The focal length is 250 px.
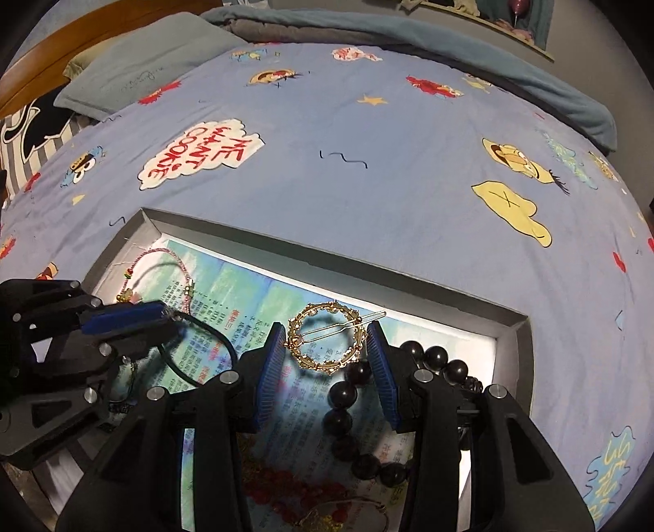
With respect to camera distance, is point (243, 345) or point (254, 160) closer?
point (243, 345)

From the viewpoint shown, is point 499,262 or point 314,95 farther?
point 314,95

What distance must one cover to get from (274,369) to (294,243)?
0.225ft

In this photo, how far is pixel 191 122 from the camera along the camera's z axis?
305 millimetres

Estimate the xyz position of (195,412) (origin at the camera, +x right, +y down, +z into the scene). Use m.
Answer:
(-0.041, 0.046, 0.063)

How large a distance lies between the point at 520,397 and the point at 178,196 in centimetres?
30.9

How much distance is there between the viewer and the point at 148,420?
51 mm

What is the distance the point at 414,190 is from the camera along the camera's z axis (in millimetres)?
206

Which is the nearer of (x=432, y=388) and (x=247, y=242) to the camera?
(x=432, y=388)

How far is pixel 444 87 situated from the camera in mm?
404

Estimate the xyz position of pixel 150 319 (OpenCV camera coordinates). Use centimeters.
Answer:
(-10.0, 3.0, 11.9)

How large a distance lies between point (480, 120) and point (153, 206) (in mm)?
496

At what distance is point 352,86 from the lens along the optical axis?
367mm

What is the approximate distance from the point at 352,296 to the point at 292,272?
0.039 meters

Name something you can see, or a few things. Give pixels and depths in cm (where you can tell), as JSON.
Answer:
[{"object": "grey shallow box", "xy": [327, 262], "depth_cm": 13.8}, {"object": "dark bead bracelet", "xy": [352, 409]}, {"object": "pink beaded bracelet", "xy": [164, 256]}, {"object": "gold ring-shaped hair clip", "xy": [325, 344]}, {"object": "blue cartoon-print sheet", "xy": [368, 184], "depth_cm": 21.0}]

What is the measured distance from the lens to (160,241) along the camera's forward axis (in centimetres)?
18.3

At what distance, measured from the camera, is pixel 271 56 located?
0.522 m

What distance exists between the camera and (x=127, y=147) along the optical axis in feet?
0.936
